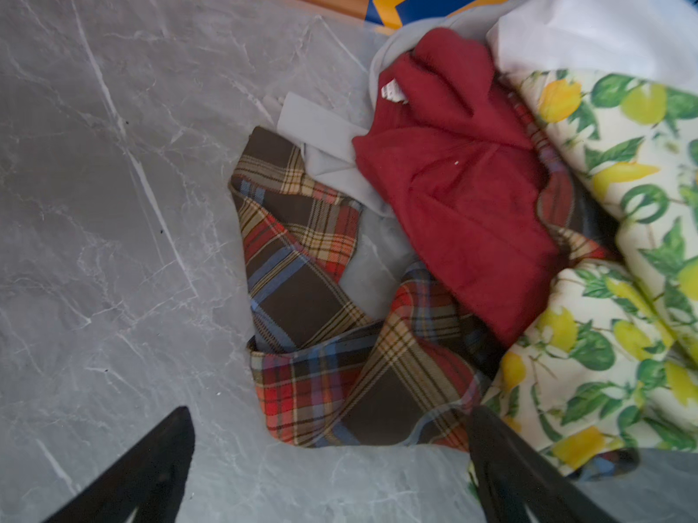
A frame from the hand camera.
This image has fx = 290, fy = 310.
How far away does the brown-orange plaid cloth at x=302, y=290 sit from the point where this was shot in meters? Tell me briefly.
Close to 0.21 m.
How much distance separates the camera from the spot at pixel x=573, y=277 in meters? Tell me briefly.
The camera is 0.18 m from the spot at pixel x=573, y=277.
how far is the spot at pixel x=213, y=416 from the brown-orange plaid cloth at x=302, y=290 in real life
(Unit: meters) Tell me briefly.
My estimate is 0.10 m.
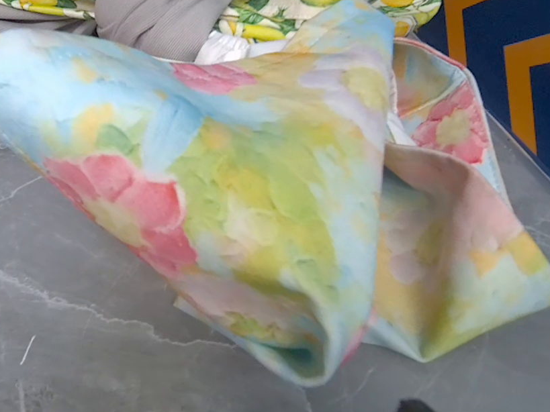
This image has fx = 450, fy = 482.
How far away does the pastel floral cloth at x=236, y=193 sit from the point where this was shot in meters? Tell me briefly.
Close to 0.11 m.
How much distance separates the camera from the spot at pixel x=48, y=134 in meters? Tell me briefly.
The camera is 0.10 m from the spot at pixel x=48, y=134.
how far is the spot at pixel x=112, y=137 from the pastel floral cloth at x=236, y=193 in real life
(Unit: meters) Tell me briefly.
My estimate is 0.03 m.
